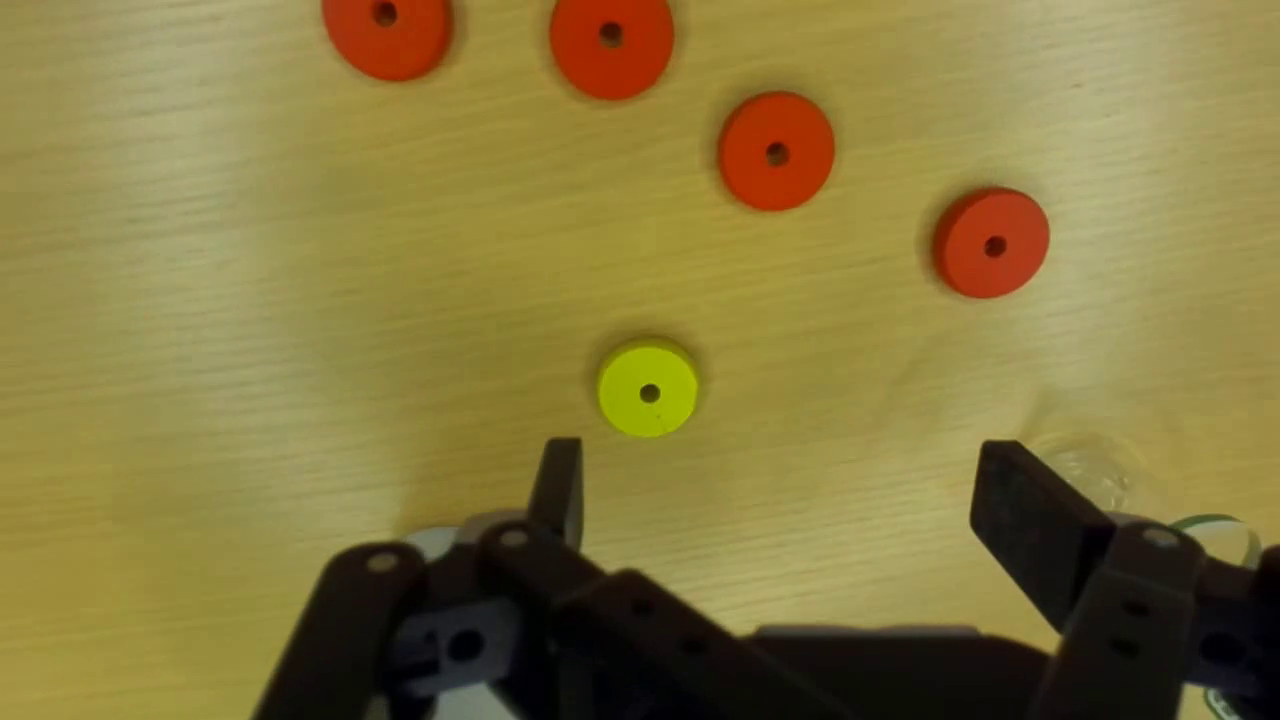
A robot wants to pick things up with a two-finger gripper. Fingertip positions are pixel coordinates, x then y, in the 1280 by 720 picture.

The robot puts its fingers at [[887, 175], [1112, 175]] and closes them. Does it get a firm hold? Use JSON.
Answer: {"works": false, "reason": "slips"}

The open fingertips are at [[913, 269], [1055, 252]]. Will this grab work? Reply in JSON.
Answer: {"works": true}

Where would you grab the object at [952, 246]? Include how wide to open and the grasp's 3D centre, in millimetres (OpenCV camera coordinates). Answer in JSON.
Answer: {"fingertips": [[938, 316], [1035, 161]], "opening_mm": 59, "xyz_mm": [117, -42, 252]}

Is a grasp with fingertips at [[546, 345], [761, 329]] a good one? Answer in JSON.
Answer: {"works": false, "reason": "slips"}

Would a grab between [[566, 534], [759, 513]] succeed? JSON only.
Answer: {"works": false, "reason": "misses"}

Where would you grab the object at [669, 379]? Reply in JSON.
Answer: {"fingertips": [[570, 387], [723, 377]]}

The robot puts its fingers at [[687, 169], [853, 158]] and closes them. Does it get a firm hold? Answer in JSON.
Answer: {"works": true}

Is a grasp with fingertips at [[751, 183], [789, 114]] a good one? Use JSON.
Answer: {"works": false, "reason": "too_narrow"}

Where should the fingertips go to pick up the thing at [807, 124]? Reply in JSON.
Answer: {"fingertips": [[725, 229], [819, 63]]}

